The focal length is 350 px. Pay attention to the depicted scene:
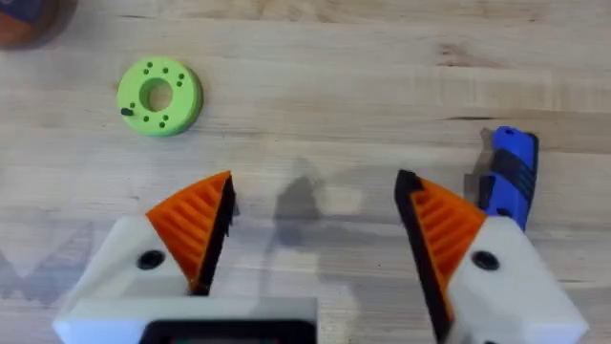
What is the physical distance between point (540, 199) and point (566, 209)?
29mm

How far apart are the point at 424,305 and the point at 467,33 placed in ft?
1.002

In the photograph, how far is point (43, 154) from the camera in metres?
0.402

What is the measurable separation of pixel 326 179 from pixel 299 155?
0.134ft

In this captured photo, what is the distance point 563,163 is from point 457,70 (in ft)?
0.506

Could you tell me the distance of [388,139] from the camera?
390 mm

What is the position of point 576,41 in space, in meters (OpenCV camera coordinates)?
(0.298, -0.140, 0.390)

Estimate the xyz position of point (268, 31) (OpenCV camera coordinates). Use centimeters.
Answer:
(-4.7, -15.6, 40.2)

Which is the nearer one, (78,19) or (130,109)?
(130,109)

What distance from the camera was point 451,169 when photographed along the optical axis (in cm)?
38.6

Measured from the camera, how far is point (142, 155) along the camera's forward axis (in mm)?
398

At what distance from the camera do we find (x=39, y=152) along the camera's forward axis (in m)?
0.402

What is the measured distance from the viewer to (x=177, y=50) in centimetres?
40.4

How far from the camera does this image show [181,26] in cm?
40.6

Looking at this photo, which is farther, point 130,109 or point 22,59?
point 22,59

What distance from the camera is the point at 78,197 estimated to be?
397mm

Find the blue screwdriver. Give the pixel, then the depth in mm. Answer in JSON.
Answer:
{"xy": [505, 177], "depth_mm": 349}
